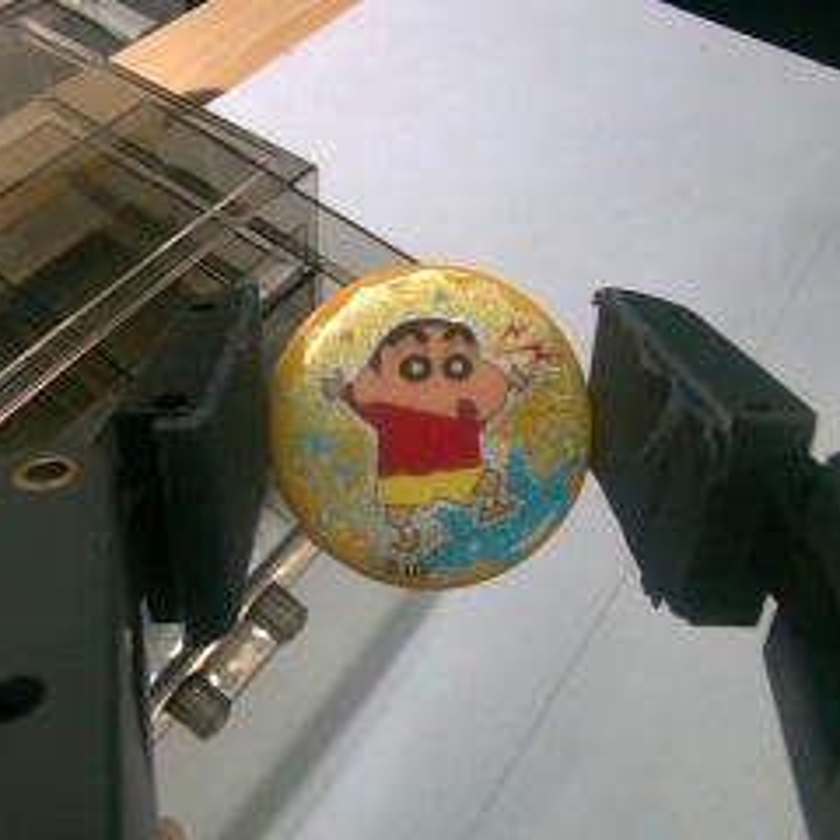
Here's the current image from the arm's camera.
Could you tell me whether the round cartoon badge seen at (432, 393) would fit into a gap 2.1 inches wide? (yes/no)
Yes

